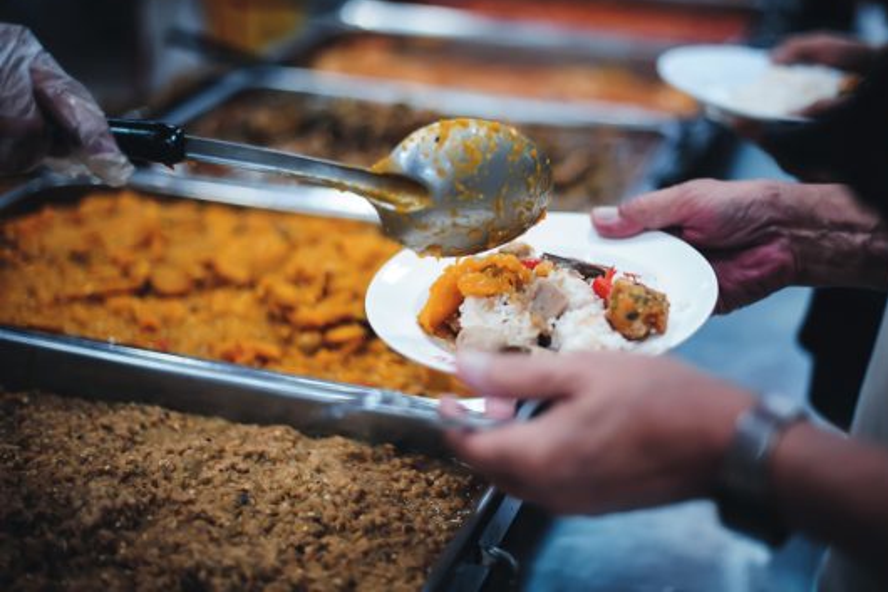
[request] Where along the depth axis is the wristwatch, counting from the camera? I need it in cm. Reply in plain English.
[reply] Somewhere near 68 cm.
[request] Could you tell me how long the wristwatch is in the real world? I need it in cm. Reply in plain English.
[reply] Probably 7 cm.
[request] What is the true length of the white plate seen at (x=558, y=240), not its size in pixels? I need it in cm. Reply in plain English.
[reply] I'd guess 22 cm.
[request] How far is the white plate seen at (x=558, y=240) from me, looking through this camera? I need it in cm. Reply in plain English.
[reply] Close to 93 cm.
